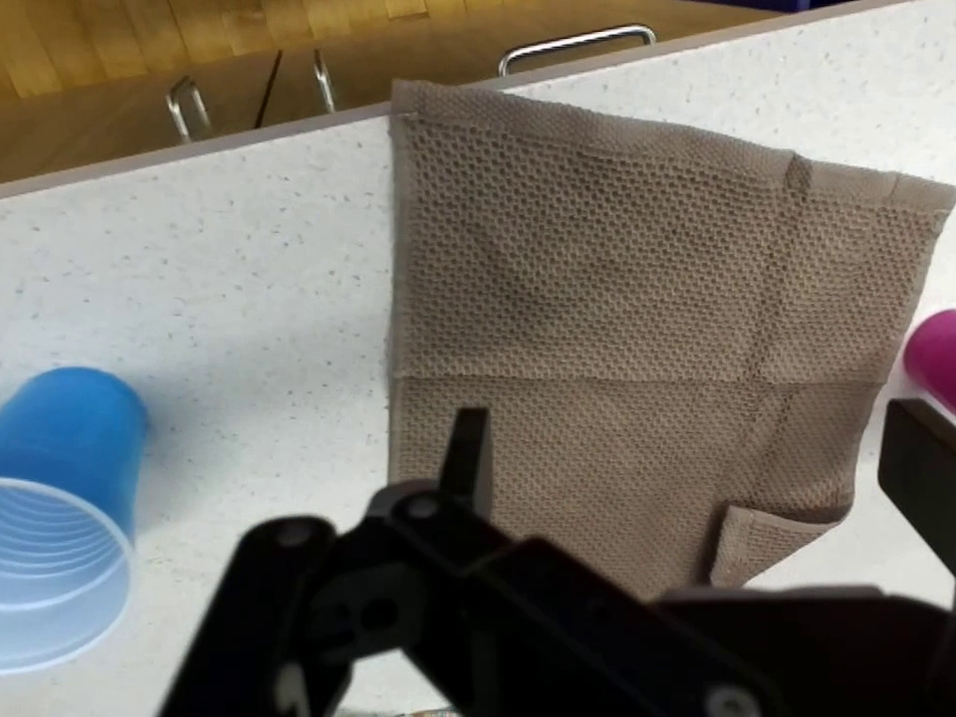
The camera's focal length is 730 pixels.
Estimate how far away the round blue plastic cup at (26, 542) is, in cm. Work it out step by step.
Actual size: about 12.4 cm
Edges: (26, 383), (26, 669)
Size in the image = 669 - 383 = 286 px
Depth = focal length * actual size / size in the image = 730 * 12.4 / 286 = 31.7 cm
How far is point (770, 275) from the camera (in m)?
0.441
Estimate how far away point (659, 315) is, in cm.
42.9
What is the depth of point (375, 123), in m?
0.340
